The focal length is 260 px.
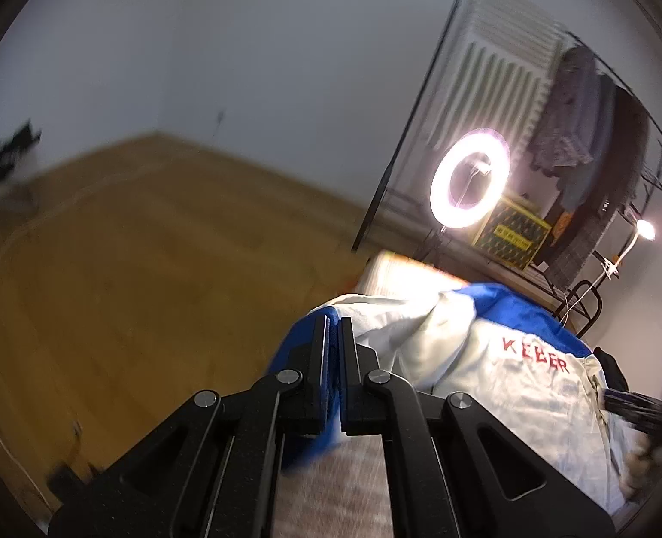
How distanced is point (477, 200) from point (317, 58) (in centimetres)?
122.1

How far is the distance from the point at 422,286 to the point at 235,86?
5.620 feet

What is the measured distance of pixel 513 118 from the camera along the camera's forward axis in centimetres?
76.9

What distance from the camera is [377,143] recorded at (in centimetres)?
134.8

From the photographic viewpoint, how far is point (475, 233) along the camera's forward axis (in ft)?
3.39

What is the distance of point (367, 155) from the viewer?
55.37 inches

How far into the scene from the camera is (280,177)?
1.61 metres

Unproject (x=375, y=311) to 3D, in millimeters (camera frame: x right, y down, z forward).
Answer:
(58, 56, 345)

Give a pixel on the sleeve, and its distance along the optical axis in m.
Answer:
(399,325), 0.347 m

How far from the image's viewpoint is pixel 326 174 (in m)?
1.55

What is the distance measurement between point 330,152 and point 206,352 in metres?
1.28

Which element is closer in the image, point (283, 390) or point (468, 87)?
point (283, 390)

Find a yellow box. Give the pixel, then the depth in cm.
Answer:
(513, 237), 98.1 cm

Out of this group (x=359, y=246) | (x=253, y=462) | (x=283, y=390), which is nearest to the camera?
(x=253, y=462)

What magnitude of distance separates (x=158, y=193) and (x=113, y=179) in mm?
418

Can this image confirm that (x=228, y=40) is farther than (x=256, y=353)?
Yes

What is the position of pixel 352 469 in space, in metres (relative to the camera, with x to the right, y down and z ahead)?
(0.024, 0.233, 0.242)

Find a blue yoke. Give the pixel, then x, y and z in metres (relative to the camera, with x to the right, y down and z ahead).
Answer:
[515, 308], at (0.487, 0.110, 0.576)

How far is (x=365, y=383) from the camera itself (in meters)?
0.08

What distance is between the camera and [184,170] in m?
1.37

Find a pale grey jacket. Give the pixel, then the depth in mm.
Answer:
[515,398], 363 mm

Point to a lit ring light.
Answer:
(470, 183)

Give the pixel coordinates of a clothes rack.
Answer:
(596,158)
